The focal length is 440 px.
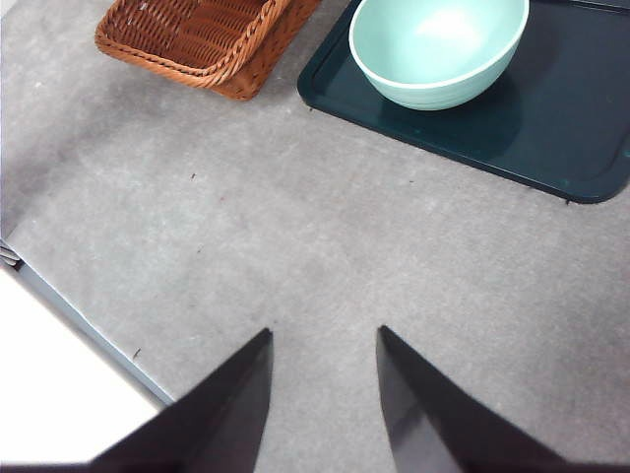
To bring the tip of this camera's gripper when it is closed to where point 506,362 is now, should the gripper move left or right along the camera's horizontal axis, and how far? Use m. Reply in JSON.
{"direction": "right", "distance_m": 0.108}

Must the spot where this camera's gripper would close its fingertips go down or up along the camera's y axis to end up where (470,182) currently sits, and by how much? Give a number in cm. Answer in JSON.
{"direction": "up", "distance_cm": 6.7}

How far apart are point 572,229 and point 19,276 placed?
47.8 centimetres

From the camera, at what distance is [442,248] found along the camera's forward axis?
0.993 ft

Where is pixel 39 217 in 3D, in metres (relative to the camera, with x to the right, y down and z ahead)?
(-0.285, -0.018, 0.450)

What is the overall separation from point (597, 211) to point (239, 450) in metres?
0.274

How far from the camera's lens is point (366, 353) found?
0.958 ft

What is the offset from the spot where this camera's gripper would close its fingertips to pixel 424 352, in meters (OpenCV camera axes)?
(0.063, 0.044, 0.158)

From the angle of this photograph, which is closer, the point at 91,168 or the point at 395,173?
the point at 395,173

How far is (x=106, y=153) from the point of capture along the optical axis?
1.492 ft

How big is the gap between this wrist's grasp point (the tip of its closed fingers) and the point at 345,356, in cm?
18.0

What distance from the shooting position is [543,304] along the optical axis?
0.270m

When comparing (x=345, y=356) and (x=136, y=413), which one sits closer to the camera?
(x=345, y=356)

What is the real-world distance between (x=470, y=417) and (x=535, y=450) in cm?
1.2

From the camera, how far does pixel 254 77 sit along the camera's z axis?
0.398m

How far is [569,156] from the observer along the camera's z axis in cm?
29.5

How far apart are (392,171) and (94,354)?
282 mm

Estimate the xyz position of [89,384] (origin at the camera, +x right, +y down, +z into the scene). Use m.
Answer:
(-0.187, 0.119, 0.356)

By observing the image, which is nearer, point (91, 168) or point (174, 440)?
point (174, 440)

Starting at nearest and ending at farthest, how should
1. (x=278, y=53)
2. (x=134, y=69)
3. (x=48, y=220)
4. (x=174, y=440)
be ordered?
(x=174, y=440), (x=278, y=53), (x=48, y=220), (x=134, y=69)

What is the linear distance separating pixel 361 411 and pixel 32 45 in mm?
627

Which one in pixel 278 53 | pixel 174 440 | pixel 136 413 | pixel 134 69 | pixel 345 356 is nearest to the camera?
pixel 174 440

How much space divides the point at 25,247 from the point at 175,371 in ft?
0.756

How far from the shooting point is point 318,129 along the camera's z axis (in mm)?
378

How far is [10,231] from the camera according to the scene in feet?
1.496

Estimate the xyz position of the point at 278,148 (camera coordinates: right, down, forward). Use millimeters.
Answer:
(-39, -75, 384)

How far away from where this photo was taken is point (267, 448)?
289 mm
